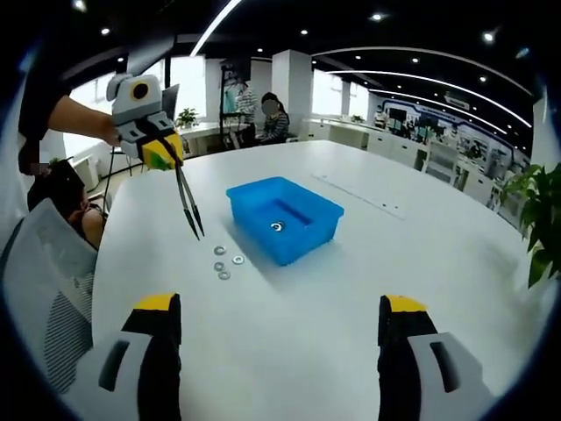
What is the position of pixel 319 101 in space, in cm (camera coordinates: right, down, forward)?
(106.6, -316.9, 444.0)

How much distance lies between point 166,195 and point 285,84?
4.26 metres

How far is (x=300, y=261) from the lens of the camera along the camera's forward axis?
245mm

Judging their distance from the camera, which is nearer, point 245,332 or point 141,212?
point 245,332

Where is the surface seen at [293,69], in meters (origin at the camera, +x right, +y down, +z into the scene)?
(0.266, -3.297, 3.285)

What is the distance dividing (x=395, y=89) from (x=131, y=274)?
22.559ft

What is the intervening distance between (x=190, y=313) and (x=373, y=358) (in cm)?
19.9

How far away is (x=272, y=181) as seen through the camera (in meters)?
0.36

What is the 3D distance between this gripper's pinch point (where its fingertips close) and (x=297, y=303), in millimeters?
75

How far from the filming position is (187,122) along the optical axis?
2.54 m

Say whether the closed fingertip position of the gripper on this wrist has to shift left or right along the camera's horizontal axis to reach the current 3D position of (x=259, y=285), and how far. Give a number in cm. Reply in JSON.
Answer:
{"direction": "left", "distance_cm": 3.0}

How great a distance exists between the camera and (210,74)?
3.19 metres

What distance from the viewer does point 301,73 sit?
3.42 meters

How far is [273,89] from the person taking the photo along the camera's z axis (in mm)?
3836

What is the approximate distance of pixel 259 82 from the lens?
3.81 metres

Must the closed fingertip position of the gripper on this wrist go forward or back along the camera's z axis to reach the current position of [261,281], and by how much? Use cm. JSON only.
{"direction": "forward", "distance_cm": 9.0}

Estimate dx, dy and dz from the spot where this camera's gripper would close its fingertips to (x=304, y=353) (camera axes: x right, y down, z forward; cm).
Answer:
(1.8, 7.0, 1.2)

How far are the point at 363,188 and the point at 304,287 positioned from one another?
365 mm

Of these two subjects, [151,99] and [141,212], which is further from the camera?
[141,212]

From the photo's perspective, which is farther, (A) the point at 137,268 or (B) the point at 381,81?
(B) the point at 381,81

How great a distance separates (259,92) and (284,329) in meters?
4.96

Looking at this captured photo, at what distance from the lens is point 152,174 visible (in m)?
0.56

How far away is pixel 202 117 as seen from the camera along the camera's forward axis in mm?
3617

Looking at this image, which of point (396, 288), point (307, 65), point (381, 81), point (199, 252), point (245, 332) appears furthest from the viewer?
point (381, 81)

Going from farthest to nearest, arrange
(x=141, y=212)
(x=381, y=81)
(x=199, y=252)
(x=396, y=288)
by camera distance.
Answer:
1. (x=381, y=81)
2. (x=141, y=212)
3. (x=199, y=252)
4. (x=396, y=288)

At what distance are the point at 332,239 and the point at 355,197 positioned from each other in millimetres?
182

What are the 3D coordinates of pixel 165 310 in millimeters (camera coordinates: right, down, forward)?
(-65, 54, 78)
